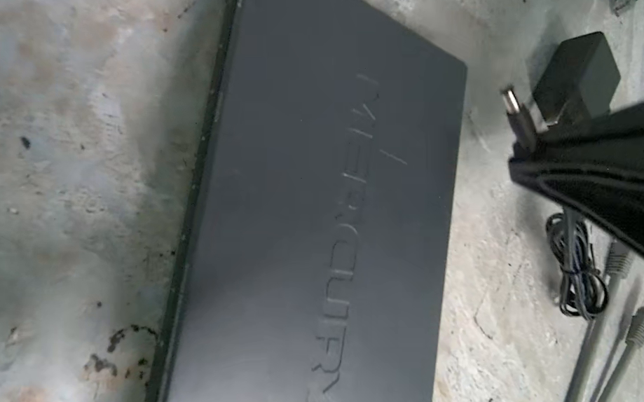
Input: Does the surface at 399,354 fall at a range of less than 0.07 meters from the camera? True or false?
Output: false
Input: what depth is the surface at 366,348 at
Output: The surface at 366,348 is at a depth of 0.159 meters.
Input: Guess how far the surface at 260,244 is from the lens.
Output: The distance from the camera to the surface at 260,244 is 0.136 meters.
Input: How far is the surface at 240,44 from where the picture was taken?
Output: Judging by eye, the surface at 240,44 is 0.132 meters from the camera.
Input: How far off is the surface at 145,137 from whoever took this picture?
Output: From where the picture was taken, the surface at 145,137 is about 0.141 meters away.
Input: I want to know how far the surface at 297,188 is from the camera.
Output: The distance between the lens and the surface at 297,188 is 0.143 meters.
Input: The surface at 210,24 and the surface at 297,188: distance?
Output: Straight-line distance, the surface at 210,24 to the surface at 297,188: 0.060 meters.
